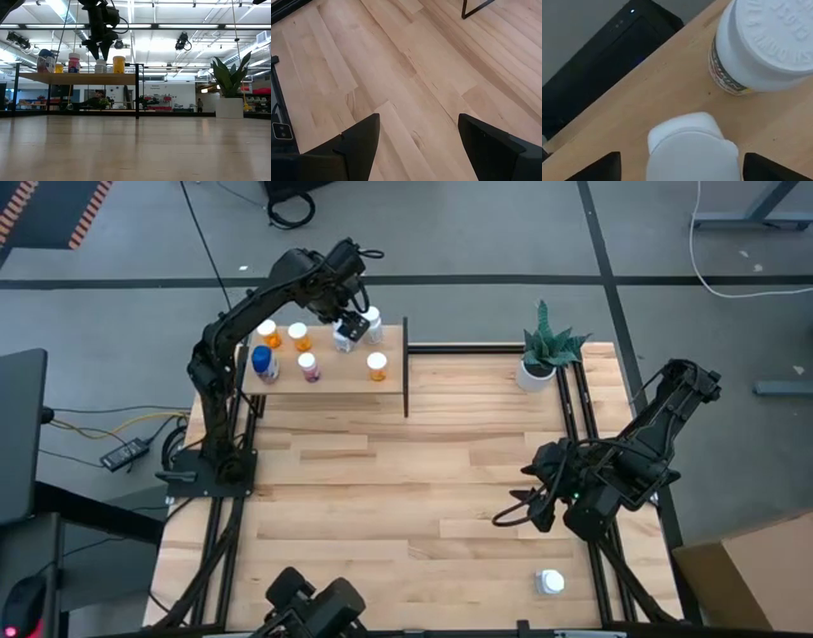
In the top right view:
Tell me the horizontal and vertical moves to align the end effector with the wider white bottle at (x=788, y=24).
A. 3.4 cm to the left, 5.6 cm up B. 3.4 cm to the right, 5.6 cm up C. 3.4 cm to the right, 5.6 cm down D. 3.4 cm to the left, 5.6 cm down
B. 3.4 cm to the right, 5.6 cm up
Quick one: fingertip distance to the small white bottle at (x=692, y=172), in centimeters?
0.6 cm.
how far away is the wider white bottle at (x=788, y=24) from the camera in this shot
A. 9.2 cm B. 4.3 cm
A. 9.2 cm
